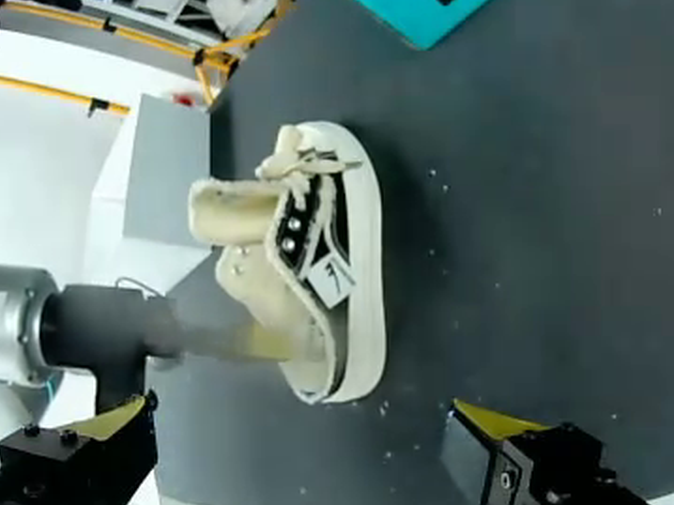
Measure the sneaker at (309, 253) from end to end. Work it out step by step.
Actual size ≈ 20.0 cm
Endpoints: (264, 162), (374, 383)
Size in the image = sqrt((374 - 264)^2 + (383 - 162)^2) = 247 px
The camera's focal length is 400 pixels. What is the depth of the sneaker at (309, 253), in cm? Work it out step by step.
Distance = focal length * actual size / size in the image = 400 * 20.0 / 247 = 32.4 cm
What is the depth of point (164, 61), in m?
2.06
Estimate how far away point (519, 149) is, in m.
0.24
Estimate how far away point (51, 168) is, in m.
1.59
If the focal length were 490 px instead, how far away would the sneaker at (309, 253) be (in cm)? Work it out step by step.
Distance = focal length * actual size / size in the image = 490 * 20.0 / 247 = 39.7 cm
